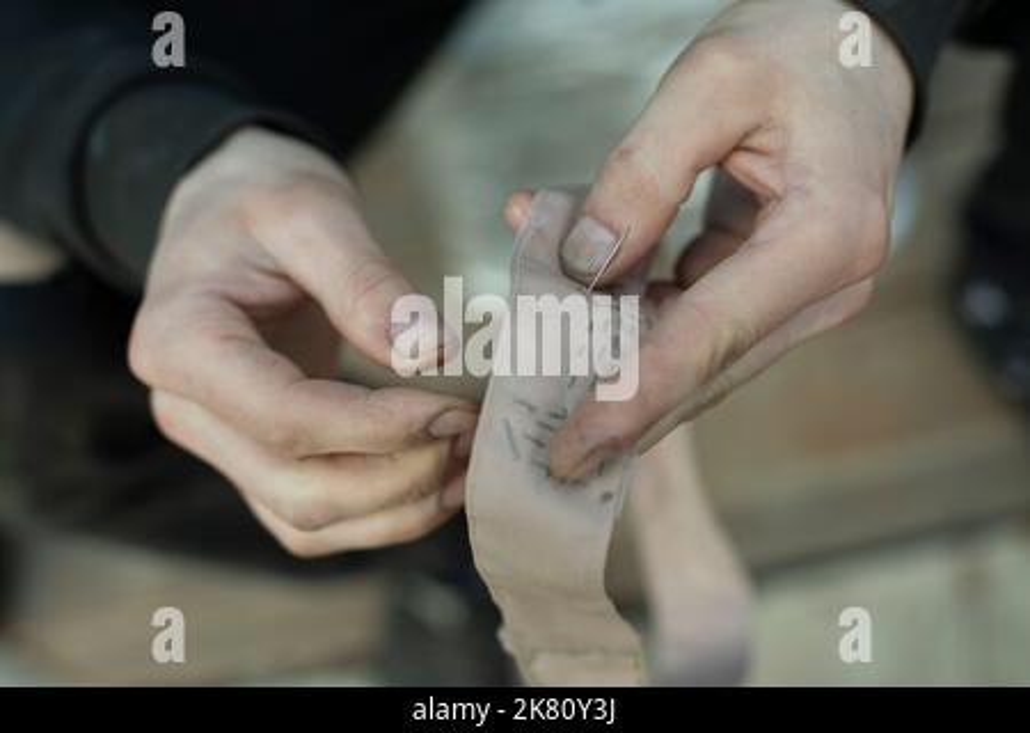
Input: What's the distance from my viewpoint to the beige fabric tape?
[A] 603 millimeters
[B] 278 millimeters
Output: A
Input: For this image, determine the depth of pixel [696, 615].
[A] 1479 millimeters
[B] 752 millimeters
Output: B
Input: What's the camera depth reading for pixel [104, 383]?
[A] 882 millimeters
[B] 519 millimeters
Output: A
Input: Let me know the depth of pixel [8, 402].
[A] 4973 millimeters
[B] 2797 millimeters
[C] 885 millimeters
[D] 1574 millimeters
Output: C
